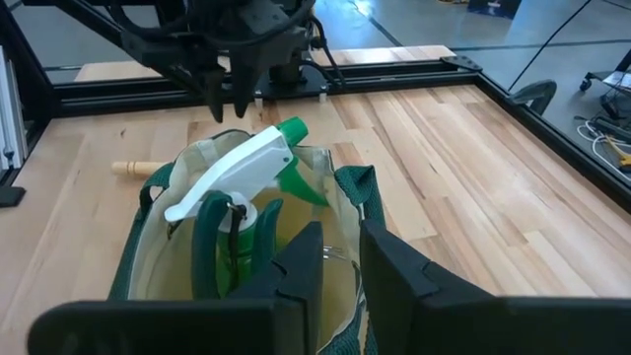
The actual distance between pixel (623, 217) and pixel (345, 119) is close to 36.8 cm.
In the comparison between pixel (84, 135) and pixel (623, 217), the closer to the camera is pixel (623, 217).
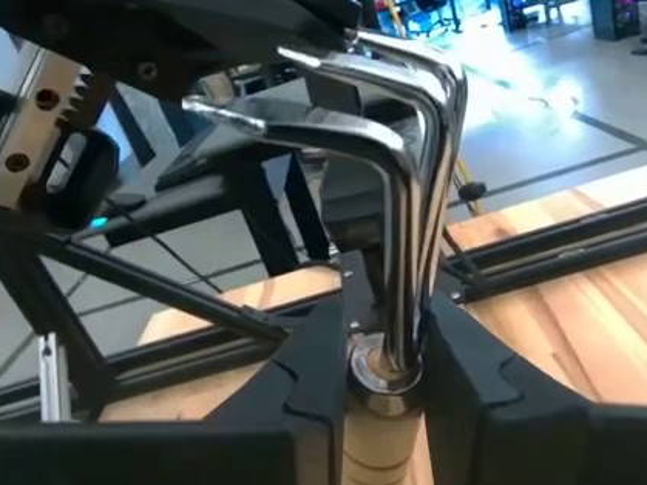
The actual distance between pixel (501, 107) and pixel (399, 422) is close to 390.7 cm.
In the comparison between pixel (501, 107) and pixel (396, 281), the closer to the camera is pixel (396, 281).
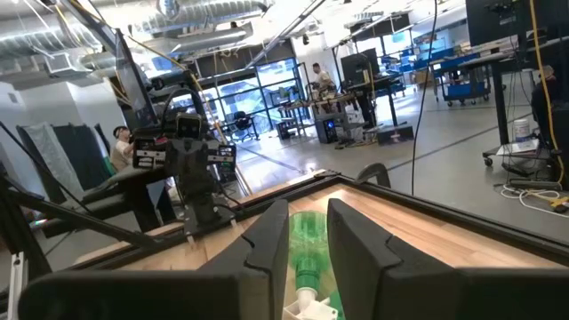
The actual distance between pixel (22, 28) and pixel (314, 105) is close to 407.9 cm.
In the comparison between pixel (314, 105) and pixel (256, 178), the closer to the camera is pixel (256, 178).
